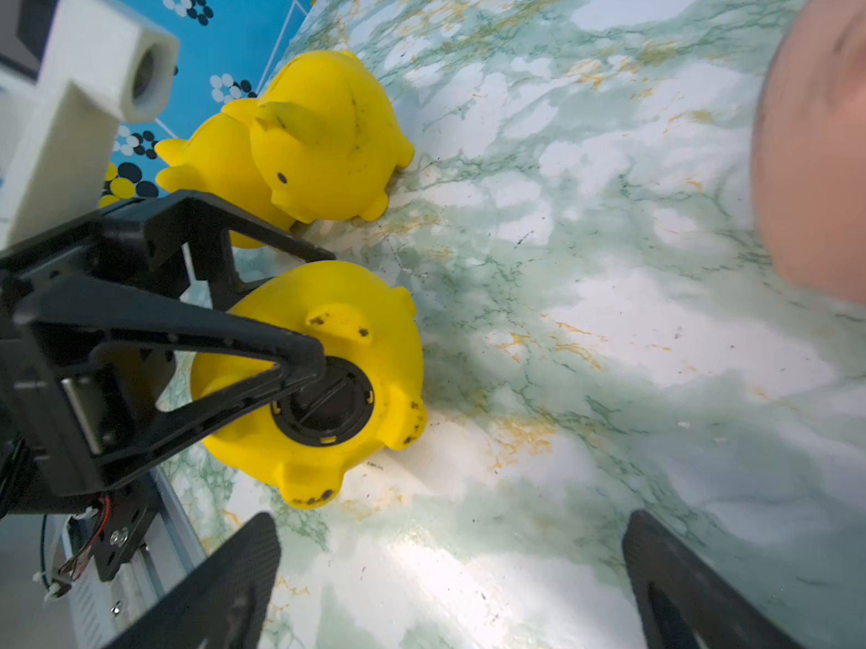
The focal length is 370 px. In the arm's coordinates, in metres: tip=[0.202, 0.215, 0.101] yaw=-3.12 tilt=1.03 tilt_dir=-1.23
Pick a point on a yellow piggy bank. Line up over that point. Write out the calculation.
Yellow piggy bank: at (330, 145)
Where the gripper would land: (538, 533)
Error right in the image ≈ -0.098 m
Error up in the image ≈ 0.218 m
Image right, in the arm's axes = (cos(yaw), sin(yaw)) = (cos(-3.12), sin(-3.12)) = (-1.000, -0.022)
Image up, in the arm's axes = (-sin(yaw), cos(yaw)) = (0.022, -1.000)
Move = error right × image right + error up × image up = -0.098 × (-1.000, -0.022) + 0.218 × (0.022, -1.000) = (0.103, -0.216) m
Goal = tip + move = (0.202, 0.215) + (0.103, -0.216) = (0.305, -0.001) m
Distance to move = √(0.103² + (-0.216)²) = 0.239 m
Already lined up (within 0.02 m)? 0.239 ≥ 0.02, so no
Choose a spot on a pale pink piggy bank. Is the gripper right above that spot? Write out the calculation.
Pale pink piggy bank: at (853, 118)
Where the gripper would land: (538, 533)
Error right in the image ≈ 0.113 m
Error up in the image ≈ 0.086 m
Image right, in the arm's axes = (cos(yaw), sin(yaw)) = (cos(-3.12), sin(-3.12)) = (-1.000, -0.022)
Image up, in the arm's axes = (-sin(yaw), cos(yaw)) = (0.022, -1.000)
Move = error right × image right + error up × image up = 0.113 × (-1.000, -0.022) + 0.086 × (0.022, -1.000) = (-0.111, -0.088) m
Goal = tip + move = (0.202, 0.215) + (-0.111, -0.088) = (0.091, 0.127) m
Distance to move = √((-0.111)² + (-0.088)²) = 0.142 m
Lined up (within 0.02 m)? 0.142 ≥ 0.02, so no
